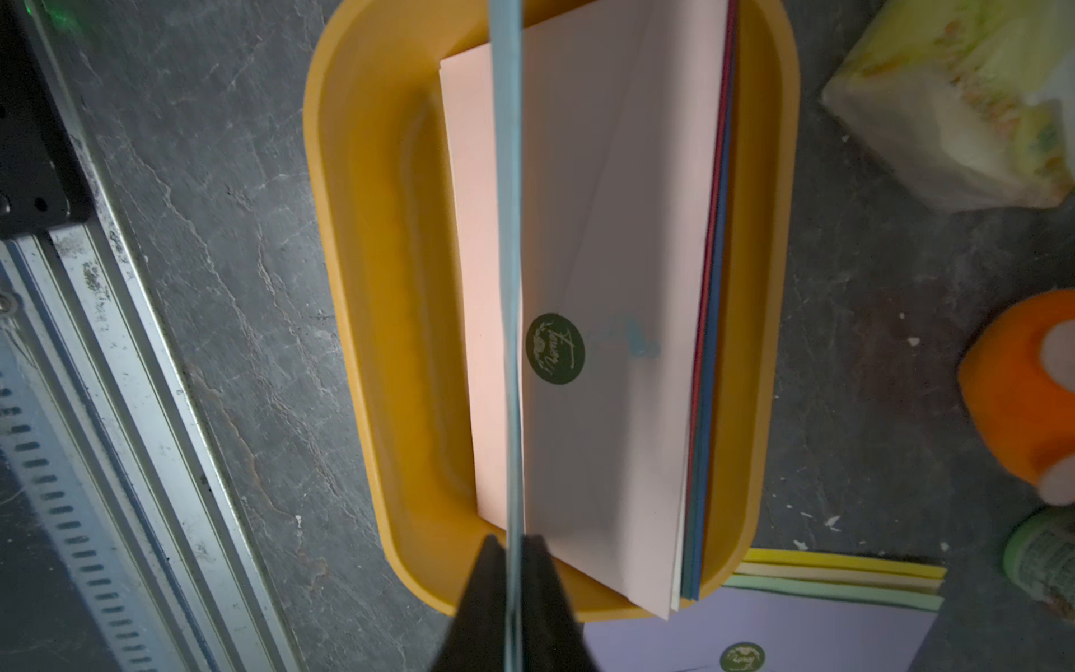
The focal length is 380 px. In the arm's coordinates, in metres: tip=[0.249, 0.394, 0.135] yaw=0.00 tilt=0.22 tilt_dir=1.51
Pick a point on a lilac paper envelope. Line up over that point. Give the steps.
Lilac paper envelope: pixel (808, 635)
Spot straight below the gripper: (520, 407)
Error right in the picture: about 0.198 m
Error up in the picture: about -0.174 m
Picture right, in the arm's axes = (cos(yaw), sin(yaw)) = (cos(0.00), sin(0.00)) = (1.000, 0.000)
Picture up, in the arm's axes = (-sin(yaw), cos(yaw)) = (0.000, 1.000)
Move = error right * picture right + error up * picture up = 0.198 * (1.000, 0.000) + (-0.174) * (0.000, 1.000) = (0.198, -0.174) m
Target = tip + move = (0.249, 0.394) + (0.198, -0.174) = (0.447, 0.220) m
Length of the move = sqrt(0.198^2 + (-0.174)^2) = 0.264 m
Lined up before moving (within 0.02 m)? 0.264 >= 0.02, so no
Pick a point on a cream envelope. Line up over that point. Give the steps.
Cream envelope: pixel (621, 75)
Spot straight below the gripper: (520, 407)
Error right in the picture: about 0.032 m
Error up in the picture: about 0.119 m
Picture right, in the arm's axes = (cos(yaw), sin(yaw)) = (cos(0.00), sin(0.00)) = (1.000, 0.000)
Picture up, in the arm's axes = (-sin(yaw), cos(yaw)) = (0.000, 1.000)
Move = error right * picture right + error up * picture up = 0.032 * (1.000, 0.000) + 0.119 * (0.000, 1.000) = (0.032, 0.119) m
Target = tip + move = (0.249, 0.394) + (0.032, 0.119) = (0.281, 0.513) m
Length of the move = sqrt(0.032^2 + 0.119^2) = 0.123 m
Lined up before moving (within 0.02 m)? 0.123 >= 0.02, so no
